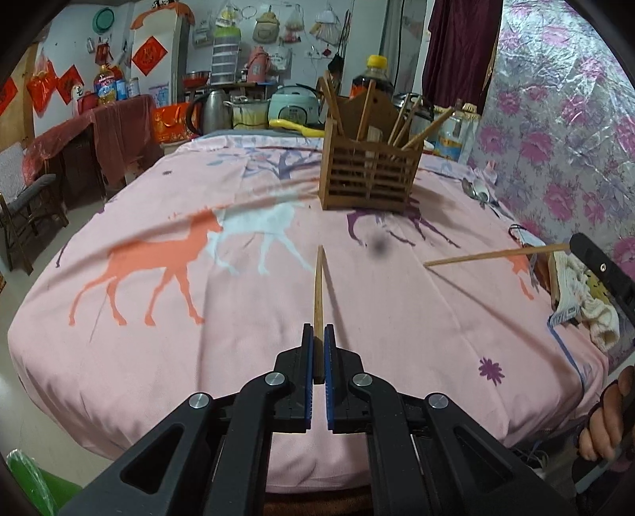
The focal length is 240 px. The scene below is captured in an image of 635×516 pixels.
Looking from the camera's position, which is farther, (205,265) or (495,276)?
(495,276)

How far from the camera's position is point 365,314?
22.7 cm

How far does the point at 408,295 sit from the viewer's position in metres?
0.25

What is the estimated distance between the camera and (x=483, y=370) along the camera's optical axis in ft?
0.60

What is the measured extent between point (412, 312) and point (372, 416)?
18.9cm

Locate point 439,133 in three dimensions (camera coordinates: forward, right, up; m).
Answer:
(0.769, 0.475, 0.542)

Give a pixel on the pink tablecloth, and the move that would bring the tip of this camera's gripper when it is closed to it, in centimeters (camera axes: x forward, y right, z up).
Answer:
(238,318), offset (7.4, -7.0, -0.7)

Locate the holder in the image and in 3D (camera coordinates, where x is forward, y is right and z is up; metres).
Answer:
[369, 179], at (0.348, 0.077, 0.139)

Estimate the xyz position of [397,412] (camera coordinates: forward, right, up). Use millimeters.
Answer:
(62, 24, -43)

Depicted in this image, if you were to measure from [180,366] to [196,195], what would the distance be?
301 millimetres

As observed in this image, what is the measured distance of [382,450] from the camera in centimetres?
4.9

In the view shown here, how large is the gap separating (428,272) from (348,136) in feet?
0.79

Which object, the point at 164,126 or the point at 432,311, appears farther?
the point at 164,126

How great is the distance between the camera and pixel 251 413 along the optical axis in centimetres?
6.2

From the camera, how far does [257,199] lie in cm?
34.8

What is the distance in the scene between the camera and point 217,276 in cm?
23.7

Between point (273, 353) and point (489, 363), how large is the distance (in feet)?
0.69

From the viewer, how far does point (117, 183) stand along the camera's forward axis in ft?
4.34

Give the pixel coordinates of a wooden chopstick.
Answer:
(318,286)

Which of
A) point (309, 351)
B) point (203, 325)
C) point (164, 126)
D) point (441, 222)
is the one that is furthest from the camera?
point (164, 126)
